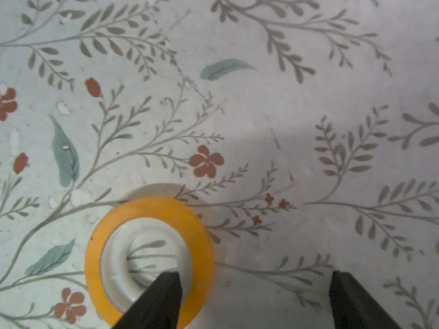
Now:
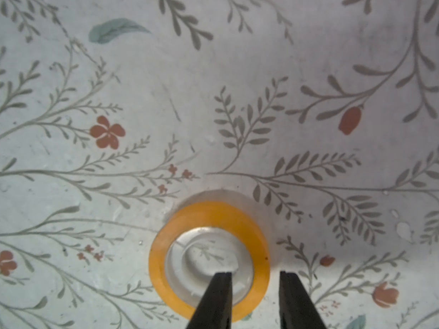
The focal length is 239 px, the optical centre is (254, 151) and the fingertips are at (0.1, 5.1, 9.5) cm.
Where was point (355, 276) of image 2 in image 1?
out of view
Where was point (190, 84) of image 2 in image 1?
[292, 114]
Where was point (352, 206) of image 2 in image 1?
out of view
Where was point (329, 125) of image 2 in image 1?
[434, 151]
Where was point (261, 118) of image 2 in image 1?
[362, 145]
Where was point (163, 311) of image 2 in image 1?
out of view
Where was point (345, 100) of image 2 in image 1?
out of view
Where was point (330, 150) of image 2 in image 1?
[437, 177]
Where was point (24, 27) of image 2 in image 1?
[143, 68]
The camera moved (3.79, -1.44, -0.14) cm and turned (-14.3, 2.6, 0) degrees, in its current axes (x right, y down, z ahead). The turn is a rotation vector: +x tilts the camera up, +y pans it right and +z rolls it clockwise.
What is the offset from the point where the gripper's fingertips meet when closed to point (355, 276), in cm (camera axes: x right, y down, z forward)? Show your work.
Same point in image 1: out of view, so can't triangulate
Depth by eye ≈ 11.3 cm
Right of the camera ≈ 4.8 cm
Down from the camera ≈ 5.5 cm
From the fingertips = (right, down, depth) − fingertips = (4.8, 5.5, 11.3) − (0.1, 5.1, 9.5) = (4.7, 0.4, 1.8) cm
Would the fingertips close on that exact spot? maybe
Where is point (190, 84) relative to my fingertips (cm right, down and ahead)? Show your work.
Same point in image 1: (292, 114)
Lens distortion: small
Without the rotation = (292, 114) rotated by (14.3, -2.6, 0) degrees = (283, 50)
Parallax in x = 283 − 190 = 93 px
Pixels from centre = 283 − 254 = 29 px
Depth = (focal length × move right − pixels from centre × move ahead) / parallax = (239 × 3.79 − 29 × (-0.14)) / 93 = (905.81 − (-4.06)) / 93 = 909.87 / 93 = 9.8 cm
Right of the camera = (x − centre x) × depth / focal length = (190 − 254) × 9.8 / 239 = -2.6 cm
Down from the camera = (y − centre y) × depth / focal length = (84 − 151) × 9.8 / 239 = -2.7 cm
From the fingertips = (right, down, depth) − fingertips = (-2.6, -2.7, 9.8) − (0.1, 5.1, 9.5) = (-2.7, -7.8, 0.3) cm
Would the fingertips close on that exact spot? no
